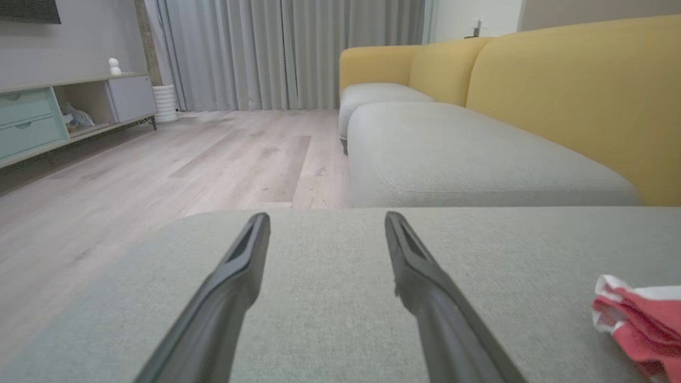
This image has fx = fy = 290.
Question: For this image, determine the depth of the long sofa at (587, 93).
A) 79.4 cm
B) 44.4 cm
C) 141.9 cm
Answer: A) 79.4 cm

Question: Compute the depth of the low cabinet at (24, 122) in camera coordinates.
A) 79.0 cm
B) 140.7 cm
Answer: B) 140.7 cm

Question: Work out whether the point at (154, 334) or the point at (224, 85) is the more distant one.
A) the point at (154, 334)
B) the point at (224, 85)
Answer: B) the point at (224, 85)

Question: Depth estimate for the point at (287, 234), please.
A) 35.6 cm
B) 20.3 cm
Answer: A) 35.6 cm

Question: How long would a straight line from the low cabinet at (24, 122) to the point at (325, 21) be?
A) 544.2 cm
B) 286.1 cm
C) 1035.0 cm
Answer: B) 286.1 cm

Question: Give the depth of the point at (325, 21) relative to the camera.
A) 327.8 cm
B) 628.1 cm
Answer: A) 327.8 cm

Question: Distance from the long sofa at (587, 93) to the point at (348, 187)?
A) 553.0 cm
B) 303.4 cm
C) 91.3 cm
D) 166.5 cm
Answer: C) 91.3 cm

